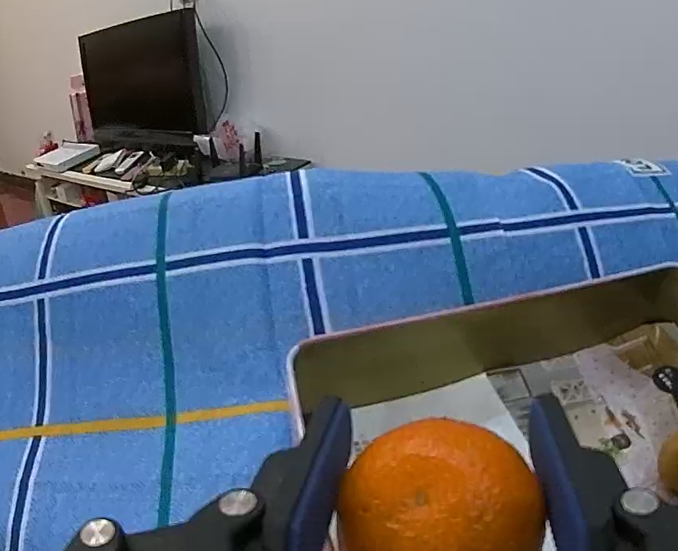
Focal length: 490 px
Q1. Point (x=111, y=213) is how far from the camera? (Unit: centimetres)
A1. I'd say 26.8 centimetres.

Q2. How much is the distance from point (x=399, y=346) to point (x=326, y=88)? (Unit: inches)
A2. The distance is about 52.7 inches.

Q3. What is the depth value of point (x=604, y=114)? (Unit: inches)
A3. 38.9 inches or so.

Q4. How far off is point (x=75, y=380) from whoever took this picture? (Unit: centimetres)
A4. About 22.3 centimetres from the camera.

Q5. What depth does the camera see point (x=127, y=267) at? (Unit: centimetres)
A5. I'd say 24.7 centimetres.

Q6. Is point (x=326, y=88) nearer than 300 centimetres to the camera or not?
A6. yes

